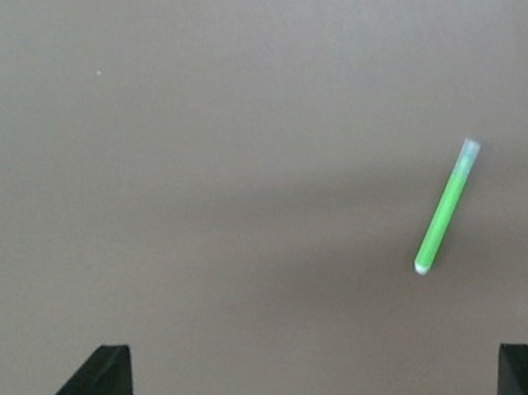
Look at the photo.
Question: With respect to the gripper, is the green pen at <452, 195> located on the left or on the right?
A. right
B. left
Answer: A

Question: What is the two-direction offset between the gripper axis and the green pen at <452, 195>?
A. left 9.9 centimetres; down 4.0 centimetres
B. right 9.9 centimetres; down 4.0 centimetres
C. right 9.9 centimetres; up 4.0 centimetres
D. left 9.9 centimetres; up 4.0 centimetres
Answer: B

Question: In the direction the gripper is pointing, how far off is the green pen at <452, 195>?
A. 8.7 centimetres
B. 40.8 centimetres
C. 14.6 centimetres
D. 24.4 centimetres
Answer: B

